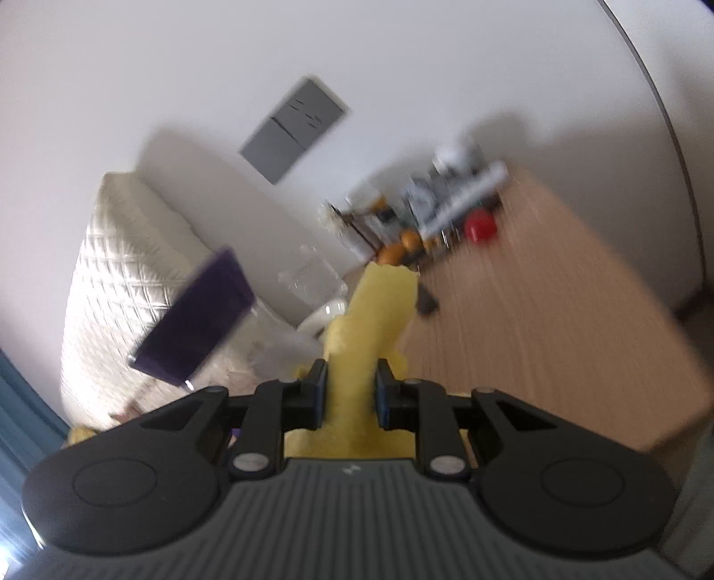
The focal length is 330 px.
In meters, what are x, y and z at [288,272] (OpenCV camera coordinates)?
(-0.091, -0.022, 0.498)

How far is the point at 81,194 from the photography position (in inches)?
23.77

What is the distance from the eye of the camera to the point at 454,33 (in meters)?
0.356

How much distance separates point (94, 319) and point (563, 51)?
3.557 feet

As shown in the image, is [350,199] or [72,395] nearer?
[350,199]

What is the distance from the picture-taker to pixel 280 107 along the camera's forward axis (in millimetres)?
463

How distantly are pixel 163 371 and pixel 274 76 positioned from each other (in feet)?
1.520

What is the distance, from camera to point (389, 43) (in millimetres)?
385

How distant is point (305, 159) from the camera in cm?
50.8

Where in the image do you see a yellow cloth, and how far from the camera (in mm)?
(371, 321), 142 mm

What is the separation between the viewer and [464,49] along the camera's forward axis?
0.368m

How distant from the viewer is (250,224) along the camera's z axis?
1.926ft

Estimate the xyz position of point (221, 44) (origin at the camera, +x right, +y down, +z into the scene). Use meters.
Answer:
(-0.207, -0.396, 0.410)

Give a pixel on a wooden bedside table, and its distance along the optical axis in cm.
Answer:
(536,321), 20.1 cm

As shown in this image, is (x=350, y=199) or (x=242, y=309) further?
(x=350, y=199)

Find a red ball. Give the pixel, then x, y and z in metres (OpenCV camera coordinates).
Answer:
(480, 228), at (0.131, -0.059, 0.313)

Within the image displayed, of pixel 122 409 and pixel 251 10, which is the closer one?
pixel 251 10

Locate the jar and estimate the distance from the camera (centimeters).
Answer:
(201, 321), 16.5 centimeters

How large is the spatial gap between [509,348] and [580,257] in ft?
0.295

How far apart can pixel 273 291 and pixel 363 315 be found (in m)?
0.533

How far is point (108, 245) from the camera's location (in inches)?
20.26
